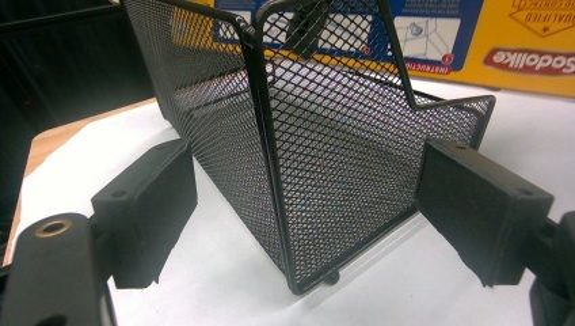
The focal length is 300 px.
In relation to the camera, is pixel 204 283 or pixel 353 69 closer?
pixel 353 69

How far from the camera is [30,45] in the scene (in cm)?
132.4

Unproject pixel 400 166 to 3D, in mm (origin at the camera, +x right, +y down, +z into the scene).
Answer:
(67, 2, 174)

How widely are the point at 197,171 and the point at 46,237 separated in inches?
9.40

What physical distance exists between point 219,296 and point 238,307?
0.02 m

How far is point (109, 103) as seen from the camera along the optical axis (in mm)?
1673

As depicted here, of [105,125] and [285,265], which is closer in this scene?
[285,265]

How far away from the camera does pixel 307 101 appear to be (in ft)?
0.37

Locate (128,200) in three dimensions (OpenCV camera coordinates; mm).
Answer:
(-37, 9, 69)

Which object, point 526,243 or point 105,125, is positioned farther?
point 105,125

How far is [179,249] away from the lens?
0.726 ft

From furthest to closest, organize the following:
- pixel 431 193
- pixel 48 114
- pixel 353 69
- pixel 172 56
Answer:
pixel 48 114 → pixel 172 56 → pixel 353 69 → pixel 431 193

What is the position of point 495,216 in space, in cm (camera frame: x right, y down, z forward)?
(5.1, 1.3, 7.2)

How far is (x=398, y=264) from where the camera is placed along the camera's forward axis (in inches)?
7.60

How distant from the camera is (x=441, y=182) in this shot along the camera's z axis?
0.298 ft

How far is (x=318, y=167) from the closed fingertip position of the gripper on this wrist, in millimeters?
29

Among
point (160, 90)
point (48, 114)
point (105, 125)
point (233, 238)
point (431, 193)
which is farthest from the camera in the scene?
point (48, 114)

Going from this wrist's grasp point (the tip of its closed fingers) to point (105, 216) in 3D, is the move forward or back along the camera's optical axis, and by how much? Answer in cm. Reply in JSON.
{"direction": "back", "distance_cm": 3.8}

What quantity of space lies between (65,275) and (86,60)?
1885mm

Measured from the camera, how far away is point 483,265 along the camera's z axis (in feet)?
0.25

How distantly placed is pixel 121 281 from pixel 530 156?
327mm

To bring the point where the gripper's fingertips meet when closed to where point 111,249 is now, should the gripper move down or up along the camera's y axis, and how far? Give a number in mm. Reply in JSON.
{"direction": "down", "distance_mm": 25}

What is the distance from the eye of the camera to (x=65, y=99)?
4.909ft

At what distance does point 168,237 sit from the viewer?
0.09m

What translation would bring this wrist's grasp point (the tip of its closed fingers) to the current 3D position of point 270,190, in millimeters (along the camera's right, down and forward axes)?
(-12, 16, 19)

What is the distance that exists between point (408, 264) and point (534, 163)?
16.6 centimetres

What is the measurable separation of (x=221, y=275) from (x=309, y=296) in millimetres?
62
